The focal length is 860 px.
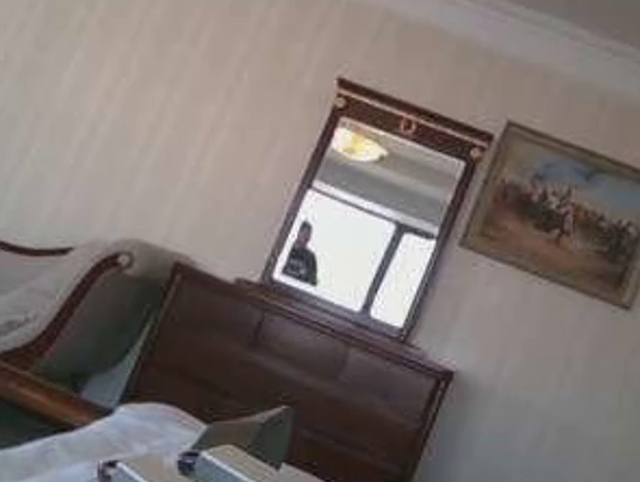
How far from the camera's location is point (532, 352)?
3.643 meters

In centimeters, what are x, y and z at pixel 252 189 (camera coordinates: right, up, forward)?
(-29.4, 23.1, 393.5)

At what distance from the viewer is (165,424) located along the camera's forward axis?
1.729 metres

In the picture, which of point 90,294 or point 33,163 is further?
point 33,163

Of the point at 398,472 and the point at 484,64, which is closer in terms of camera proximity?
the point at 398,472

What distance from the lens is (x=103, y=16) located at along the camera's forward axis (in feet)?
13.602

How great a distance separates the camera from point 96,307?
10.907 ft

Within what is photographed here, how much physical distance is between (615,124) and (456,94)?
727 mm

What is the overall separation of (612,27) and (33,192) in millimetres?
2697

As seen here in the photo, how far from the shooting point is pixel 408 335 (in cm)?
370.8

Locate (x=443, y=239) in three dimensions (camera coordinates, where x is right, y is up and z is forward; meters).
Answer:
(0.544, 0.006, 3.727)

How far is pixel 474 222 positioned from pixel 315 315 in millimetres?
885

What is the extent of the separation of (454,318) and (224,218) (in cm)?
112.3

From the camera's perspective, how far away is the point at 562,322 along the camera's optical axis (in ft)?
11.930

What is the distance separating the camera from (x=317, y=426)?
3.289 metres

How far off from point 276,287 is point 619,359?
5.006 ft

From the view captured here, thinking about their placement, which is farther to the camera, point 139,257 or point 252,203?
point 252,203

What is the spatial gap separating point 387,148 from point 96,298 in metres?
1.377

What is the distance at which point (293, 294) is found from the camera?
3.804 m

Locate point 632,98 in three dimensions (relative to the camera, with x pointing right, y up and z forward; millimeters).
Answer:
(1403, 642, 3698)

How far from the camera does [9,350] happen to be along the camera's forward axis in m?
3.234
